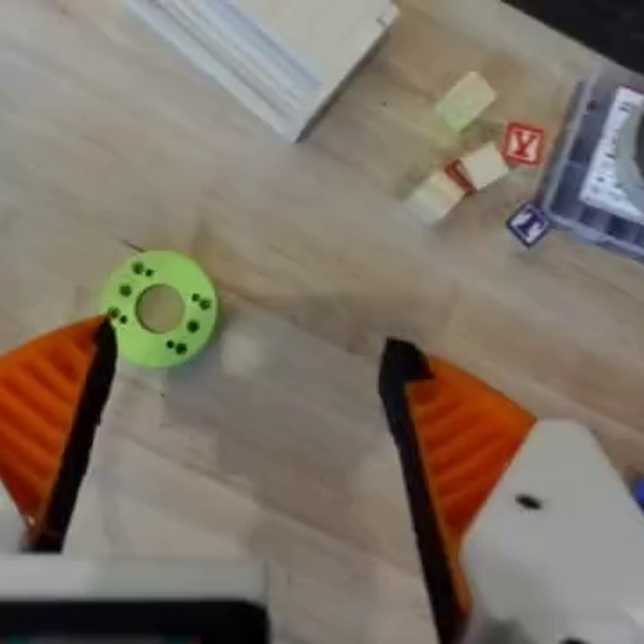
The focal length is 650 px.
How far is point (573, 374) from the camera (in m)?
0.535
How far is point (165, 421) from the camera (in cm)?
51.1
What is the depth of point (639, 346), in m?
0.540
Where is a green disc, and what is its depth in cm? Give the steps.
Location: (160, 271)
Edges: (138, 254), (184, 359)
Apparent size = √((184 − 138)² + (359 − 254)²) = 115 px
Actual size ≈ 8.7 cm
Depth = focal length × actual size ÷ apparent size = 650 × 8.7 ÷ 115 = 49.2 cm
